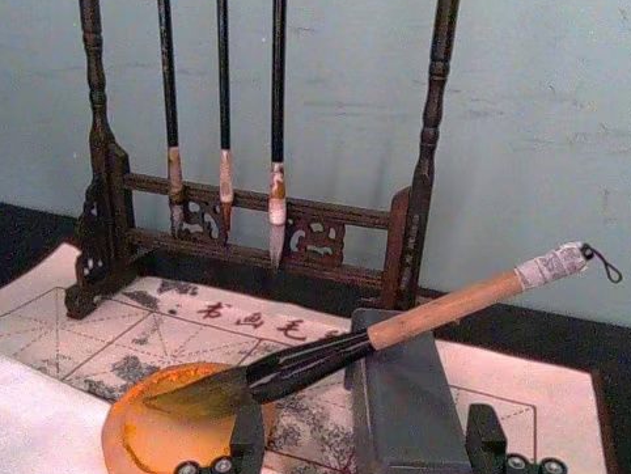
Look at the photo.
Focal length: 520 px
Query: From this vantage point, how far off is the spot at pixel (597, 343)? Answer in a sentence.
Result: In this image, the depth of the spot at pixel (597, 343) is roughly 0.41 meters.
Query: which is deeper the grey block at pixel (410, 432) or the brush at pixel (365, 343)
Answer in a sentence.
Result: Out of the grey block at pixel (410, 432) and the brush at pixel (365, 343), the one further from the camera is the brush.
Query: How far off is the inkstone at pixel (138, 452) from whoever took this picture? Answer in a sentence.
Result: Measured from the camera, the inkstone at pixel (138, 452) is 0.27 meters away.
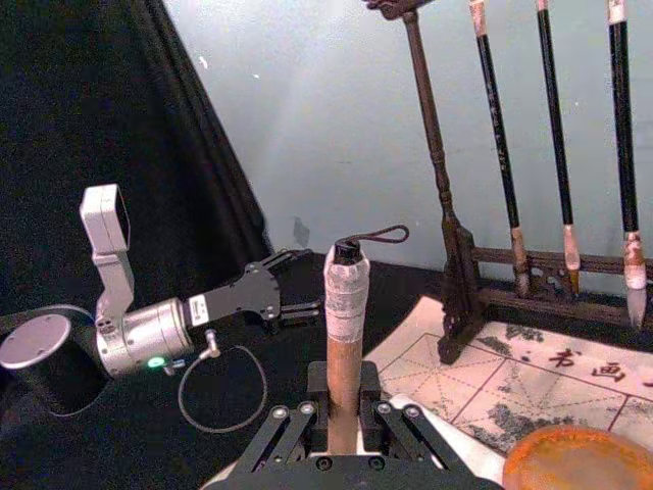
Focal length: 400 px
Query: From this vantage point, how far off is the shaft at pixel (346, 342)? Answer in a sentence.
Result: In this image, the depth of the shaft at pixel (346, 342) is roughly 0.13 meters.
Query: which is deeper the spot at pixel (180, 246) or the spot at pixel (453, 287)
Answer in a sentence.
Result: Out of the spot at pixel (180, 246) and the spot at pixel (453, 287), the one further from the camera is the spot at pixel (180, 246).
Query: How far off is the spot at pixel (177, 120) from whoever took this picture? Answer in a sentence.
Result: Measured from the camera, the spot at pixel (177, 120) is 0.92 meters away.
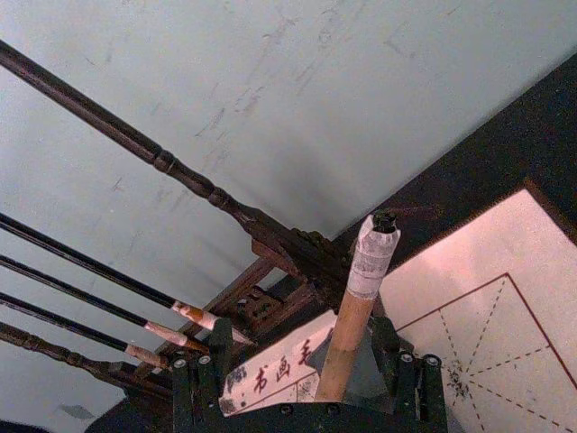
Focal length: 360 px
Query: From this vantage point, how far off is the spot at pixel (52, 183)? Answer in a sentence.
Result: In this image, the depth of the spot at pixel (52, 183) is roughly 0.37 meters.
Query: which is deeper the brush at pixel (356, 311) or the spot at pixel (453, 285)
Answer in a sentence.
Result: Out of the brush at pixel (356, 311) and the spot at pixel (453, 285), the one further from the camera is the spot at pixel (453, 285).
Query: How far off is the spot at pixel (294, 86) from whoever took this picture? Answer in a sentence.
Result: Measured from the camera, the spot at pixel (294, 86) is 0.30 meters away.
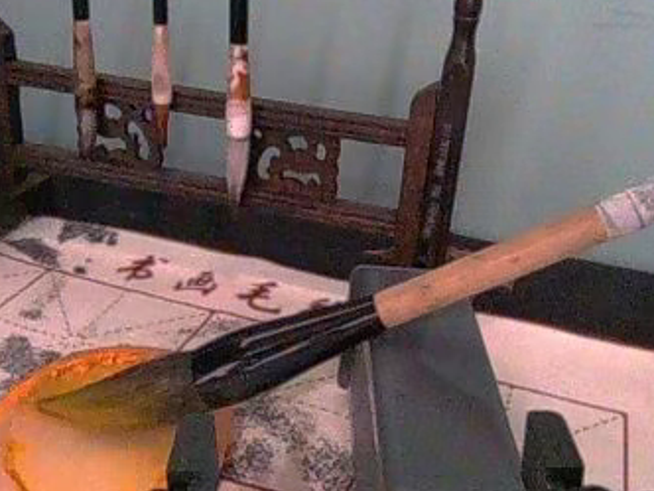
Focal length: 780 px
Query: From this vantage point, how far off is the inkstone at pixel (75, 458)? Answer in a sentence.
Result: In this image, the depth of the inkstone at pixel (75, 458) is roughly 0.28 meters.
Query: which is deeper the spot at pixel (327, 154) or the brush at pixel (400, 298)
Answer in a sentence.
Result: Out of the spot at pixel (327, 154) and the brush at pixel (400, 298), the one further from the camera is the spot at pixel (327, 154).
Query: How far off is the spot at pixel (485, 186) from whoever took this picture? Answer in a sentence.
Result: Measured from the camera, the spot at pixel (485, 186) is 0.48 meters away.
